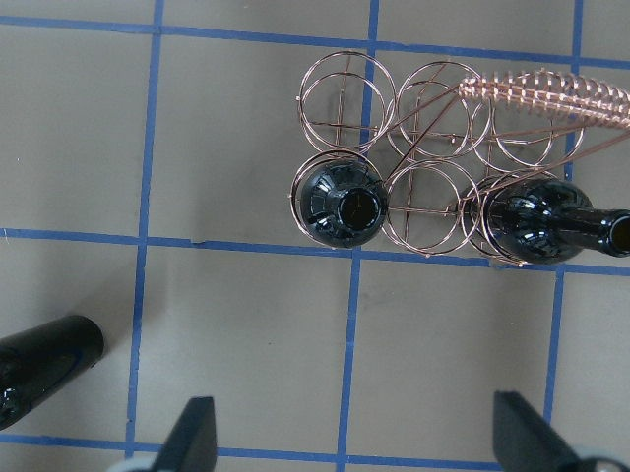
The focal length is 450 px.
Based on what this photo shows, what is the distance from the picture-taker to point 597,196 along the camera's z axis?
0.524 m

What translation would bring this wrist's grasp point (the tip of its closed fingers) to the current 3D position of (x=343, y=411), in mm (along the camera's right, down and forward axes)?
(15, 146, 366)

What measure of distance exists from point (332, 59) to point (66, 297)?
1.331ft

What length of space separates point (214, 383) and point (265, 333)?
82 mm

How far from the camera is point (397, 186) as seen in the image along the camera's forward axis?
1.705ft

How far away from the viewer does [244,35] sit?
1.678ft

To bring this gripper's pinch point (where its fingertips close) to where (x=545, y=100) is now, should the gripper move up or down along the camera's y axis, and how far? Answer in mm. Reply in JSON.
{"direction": "up", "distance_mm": 118}

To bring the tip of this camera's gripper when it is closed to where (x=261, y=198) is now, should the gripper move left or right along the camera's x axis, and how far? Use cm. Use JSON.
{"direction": "left", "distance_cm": 7.8}

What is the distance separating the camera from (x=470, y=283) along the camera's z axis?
0.524m

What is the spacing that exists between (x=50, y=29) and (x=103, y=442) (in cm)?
47.5

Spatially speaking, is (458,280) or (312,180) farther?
(458,280)

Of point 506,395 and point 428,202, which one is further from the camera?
point 428,202

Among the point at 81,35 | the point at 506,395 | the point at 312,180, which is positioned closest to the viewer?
the point at 506,395

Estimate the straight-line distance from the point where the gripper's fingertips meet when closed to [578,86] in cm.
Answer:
16.4

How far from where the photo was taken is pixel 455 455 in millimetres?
529

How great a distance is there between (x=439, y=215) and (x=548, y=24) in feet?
0.828

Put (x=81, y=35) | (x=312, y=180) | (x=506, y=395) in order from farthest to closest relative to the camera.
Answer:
1. (x=81, y=35)
2. (x=312, y=180)
3. (x=506, y=395)

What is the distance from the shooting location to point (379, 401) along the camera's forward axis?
0.525 m

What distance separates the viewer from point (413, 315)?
52.3 centimetres

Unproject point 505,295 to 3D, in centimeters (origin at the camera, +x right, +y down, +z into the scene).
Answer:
(21.3, 7.2, 52.5)

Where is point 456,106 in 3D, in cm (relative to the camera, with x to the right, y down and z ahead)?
(15.4, -14.4, 51.8)

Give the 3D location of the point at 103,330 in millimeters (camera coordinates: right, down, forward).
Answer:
(-248, 112, 518)

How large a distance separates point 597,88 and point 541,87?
2.5 cm

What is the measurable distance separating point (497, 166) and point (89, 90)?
1.543 ft

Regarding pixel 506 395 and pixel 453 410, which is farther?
pixel 453 410

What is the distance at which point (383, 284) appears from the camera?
522 mm

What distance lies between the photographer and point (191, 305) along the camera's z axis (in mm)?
519
